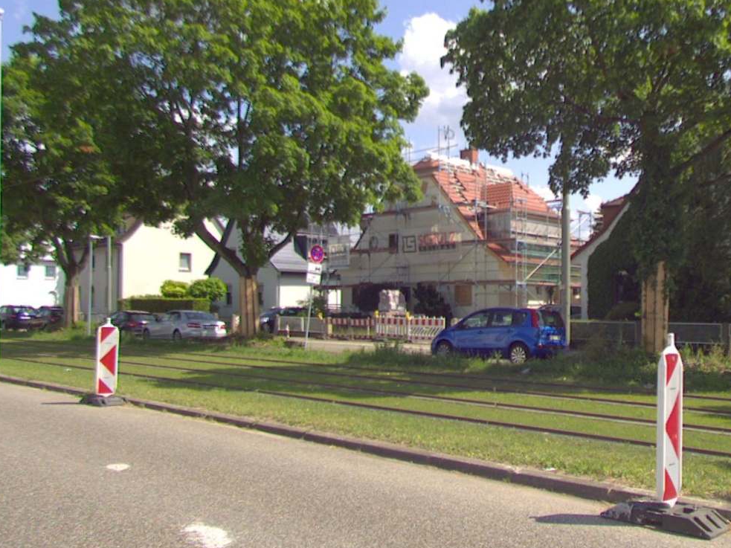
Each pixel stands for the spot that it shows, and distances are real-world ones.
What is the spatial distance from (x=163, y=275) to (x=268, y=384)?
52755 millimetres

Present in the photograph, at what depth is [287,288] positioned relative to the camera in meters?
52.0

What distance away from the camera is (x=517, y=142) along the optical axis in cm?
1882

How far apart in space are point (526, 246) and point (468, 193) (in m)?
4.07

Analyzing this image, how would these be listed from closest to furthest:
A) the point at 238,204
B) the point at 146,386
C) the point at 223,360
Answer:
the point at 146,386 < the point at 223,360 < the point at 238,204

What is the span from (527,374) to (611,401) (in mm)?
4503

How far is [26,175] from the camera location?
40.1 meters

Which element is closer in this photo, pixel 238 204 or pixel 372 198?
pixel 238 204

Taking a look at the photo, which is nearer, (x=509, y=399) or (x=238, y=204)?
(x=509, y=399)

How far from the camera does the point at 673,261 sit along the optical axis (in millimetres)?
15822

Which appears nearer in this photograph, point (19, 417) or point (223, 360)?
point (19, 417)

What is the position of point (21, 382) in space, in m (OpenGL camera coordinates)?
(-6.60, -2.07, -15.70)

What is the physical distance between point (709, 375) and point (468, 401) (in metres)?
5.44

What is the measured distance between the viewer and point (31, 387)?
15224 mm

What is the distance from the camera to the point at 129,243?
6446 cm

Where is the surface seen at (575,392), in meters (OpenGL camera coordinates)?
(3.81, -2.10, -13.04)

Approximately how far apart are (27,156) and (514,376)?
111 feet

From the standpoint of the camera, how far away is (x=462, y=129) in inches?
745

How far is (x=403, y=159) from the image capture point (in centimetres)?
2695

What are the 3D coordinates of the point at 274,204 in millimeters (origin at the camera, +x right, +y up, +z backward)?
(-3360, 2597, -29333)

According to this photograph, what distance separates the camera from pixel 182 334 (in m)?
31.7

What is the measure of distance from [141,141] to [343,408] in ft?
58.9

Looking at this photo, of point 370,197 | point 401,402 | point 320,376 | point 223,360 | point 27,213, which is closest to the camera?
point 401,402
